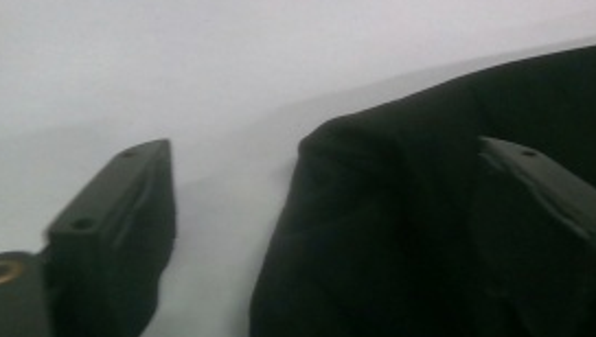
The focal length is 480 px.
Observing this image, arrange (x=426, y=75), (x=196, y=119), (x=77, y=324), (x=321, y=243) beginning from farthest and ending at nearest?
(x=426, y=75) → (x=196, y=119) → (x=321, y=243) → (x=77, y=324)

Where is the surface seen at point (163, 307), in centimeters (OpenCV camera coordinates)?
(-3.2, 3.3, 11.2)

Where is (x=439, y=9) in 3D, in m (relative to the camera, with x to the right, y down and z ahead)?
(0.048, -0.054, 0.162)

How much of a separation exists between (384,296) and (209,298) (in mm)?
42

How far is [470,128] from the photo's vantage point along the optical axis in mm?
142

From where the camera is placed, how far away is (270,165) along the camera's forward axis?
5.07 inches

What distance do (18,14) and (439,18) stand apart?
0.129 meters

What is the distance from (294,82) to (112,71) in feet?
0.166

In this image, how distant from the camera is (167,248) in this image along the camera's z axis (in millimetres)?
90

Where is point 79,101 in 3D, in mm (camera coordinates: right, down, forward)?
(-56, -17, 119)

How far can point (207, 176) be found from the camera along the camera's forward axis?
123 mm

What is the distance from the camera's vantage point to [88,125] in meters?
0.118

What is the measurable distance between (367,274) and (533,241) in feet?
0.118

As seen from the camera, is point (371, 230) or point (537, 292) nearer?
point (537, 292)

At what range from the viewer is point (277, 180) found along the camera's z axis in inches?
4.92

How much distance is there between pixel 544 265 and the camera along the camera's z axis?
7.7 centimetres

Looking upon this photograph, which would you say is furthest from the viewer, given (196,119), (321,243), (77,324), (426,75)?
(426,75)

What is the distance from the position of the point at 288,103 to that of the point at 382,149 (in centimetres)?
3.1

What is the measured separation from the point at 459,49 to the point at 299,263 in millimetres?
99

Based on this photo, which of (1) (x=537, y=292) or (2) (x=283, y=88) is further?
(2) (x=283, y=88)

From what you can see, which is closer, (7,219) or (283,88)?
(7,219)

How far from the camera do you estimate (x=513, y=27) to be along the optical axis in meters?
0.169

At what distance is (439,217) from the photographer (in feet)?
0.370
